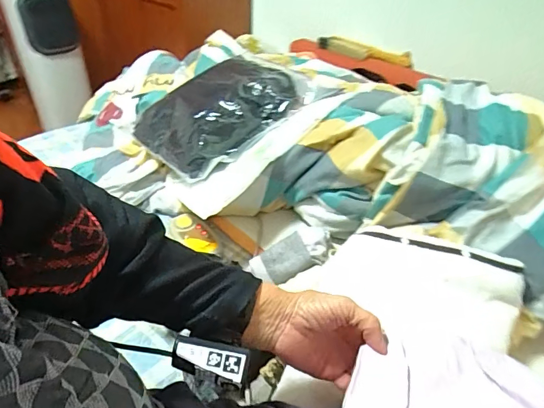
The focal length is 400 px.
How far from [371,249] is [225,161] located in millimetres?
336

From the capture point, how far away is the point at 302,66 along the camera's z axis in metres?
1.048

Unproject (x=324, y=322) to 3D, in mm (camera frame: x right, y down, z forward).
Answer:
(51, 116, 389)

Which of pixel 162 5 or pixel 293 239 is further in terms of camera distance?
pixel 162 5

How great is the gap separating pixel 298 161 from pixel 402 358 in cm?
39.8

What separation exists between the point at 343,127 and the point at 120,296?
48.9 cm

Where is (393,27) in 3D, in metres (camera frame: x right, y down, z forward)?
(0.385, -0.560, 1.263)

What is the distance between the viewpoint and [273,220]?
80.7 cm

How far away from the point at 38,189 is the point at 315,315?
0.888 ft

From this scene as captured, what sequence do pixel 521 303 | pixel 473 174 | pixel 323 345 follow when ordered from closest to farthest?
pixel 323 345
pixel 521 303
pixel 473 174

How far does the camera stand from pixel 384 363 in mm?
373

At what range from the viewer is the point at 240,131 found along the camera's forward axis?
0.780 m

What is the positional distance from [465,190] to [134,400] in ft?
1.699

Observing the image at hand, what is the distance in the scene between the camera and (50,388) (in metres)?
0.185

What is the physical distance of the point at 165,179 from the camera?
2.803 ft

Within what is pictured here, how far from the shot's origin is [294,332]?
0.387m

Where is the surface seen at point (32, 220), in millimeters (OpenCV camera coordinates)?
(-131, 9, 218)

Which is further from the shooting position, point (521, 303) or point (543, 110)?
point (543, 110)

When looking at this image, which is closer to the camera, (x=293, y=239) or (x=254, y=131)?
(x=293, y=239)

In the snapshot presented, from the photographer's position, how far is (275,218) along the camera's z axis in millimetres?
807

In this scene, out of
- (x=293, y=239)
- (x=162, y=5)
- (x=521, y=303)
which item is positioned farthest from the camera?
(x=162, y=5)

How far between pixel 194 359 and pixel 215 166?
1.523 ft

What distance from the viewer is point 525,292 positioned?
1.762ft
